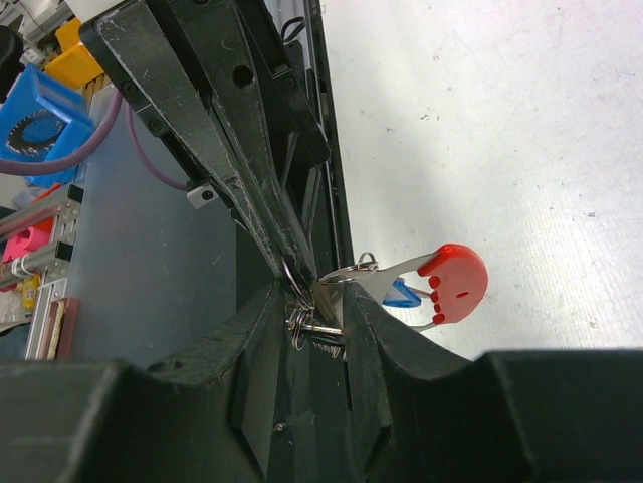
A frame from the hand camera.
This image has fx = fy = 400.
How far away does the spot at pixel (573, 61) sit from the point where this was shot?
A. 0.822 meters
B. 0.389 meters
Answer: B
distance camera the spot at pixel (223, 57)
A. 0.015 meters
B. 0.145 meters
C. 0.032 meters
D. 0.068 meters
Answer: B
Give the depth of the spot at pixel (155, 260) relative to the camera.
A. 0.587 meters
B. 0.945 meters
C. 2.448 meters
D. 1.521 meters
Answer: A
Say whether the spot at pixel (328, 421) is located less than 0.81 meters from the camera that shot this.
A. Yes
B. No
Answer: A
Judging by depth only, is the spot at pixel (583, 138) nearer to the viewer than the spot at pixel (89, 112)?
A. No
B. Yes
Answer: B
